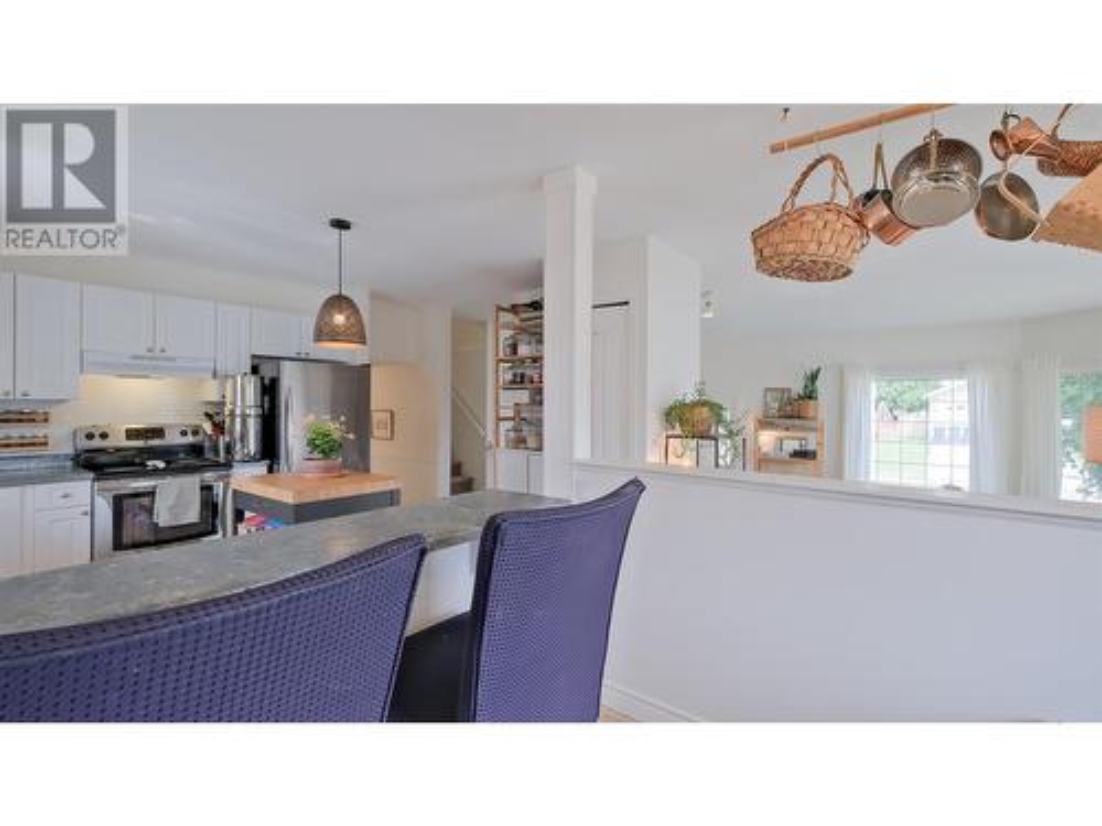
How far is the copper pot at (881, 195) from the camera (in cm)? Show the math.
Edges: (876, 143), (910, 237)
Physical span: about 28.7 cm
Span in the image = sqrt((910 - 876)^2 + (237 - 143)^2) = 100 px
Focal length: about 480 px
Depth = focal length * physical span / span in the image = 480 * 28.7 / 100 = 137.8 cm
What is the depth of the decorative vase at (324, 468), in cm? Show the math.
Edges: (299, 466), (343, 466)
Physical span: about 24.8 cm
Span in the image = 343 - 299 = 44 px
Depth = focal length * physical span / span in the image = 480 * 24.8 / 44 = 270.5 cm
